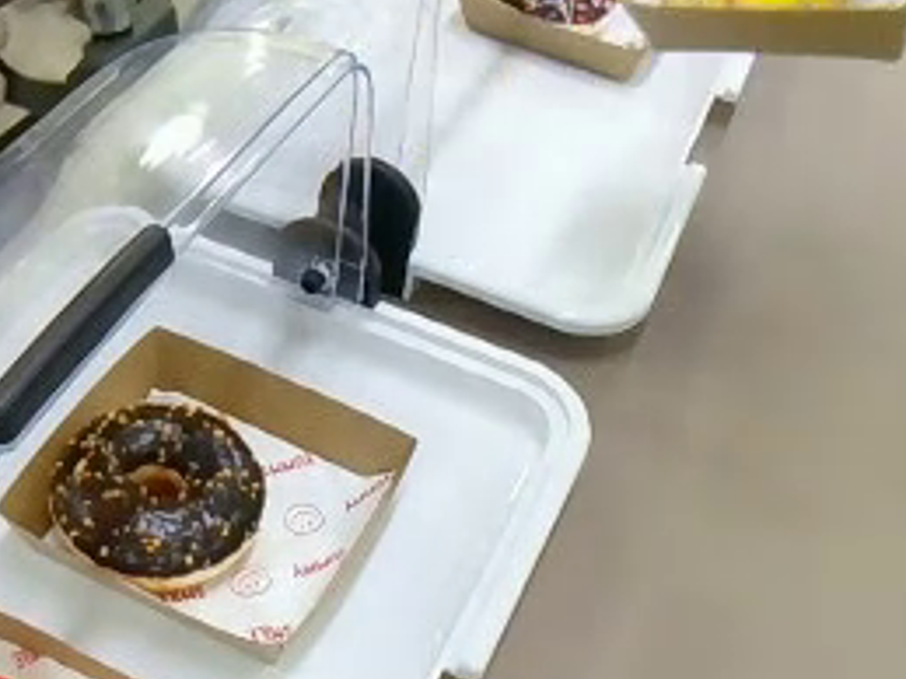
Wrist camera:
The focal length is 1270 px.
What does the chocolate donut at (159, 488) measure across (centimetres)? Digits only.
9.0
